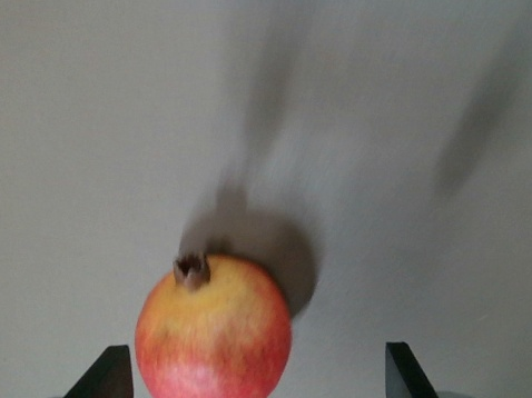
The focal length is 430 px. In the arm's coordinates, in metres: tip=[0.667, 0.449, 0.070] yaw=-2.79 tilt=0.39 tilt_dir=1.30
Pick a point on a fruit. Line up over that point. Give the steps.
Fruit: at (214, 339)
Spot straight below the gripper: (293, 261)
Gap right in the image ≈ -0.021 m
Gap up in the image ≈ -0.005 m
Image right, in the arm's axes = (cos(yaw), sin(yaw)) = (cos(-2.79), sin(-2.79)) = (-0.939, -0.344)
Image up, in the arm's axes = (-sin(yaw), cos(yaw)) = (0.344, -0.939)
Move = gap right × image right + gap up × image up = -0.021 × (-0.939, -0.344) + (-0.005) × (0.344, -0.939) = (0.018, 0.012) m
Target = tip + move = (0.667, 0.449) + (0.018, 0.012) = (0.685, 0.461) m
Distance to move = √(0.018² + 0.012²) = 0.022 m
Already lined up (within 0.02 m)? 0.022 ≥ 0.02, so no
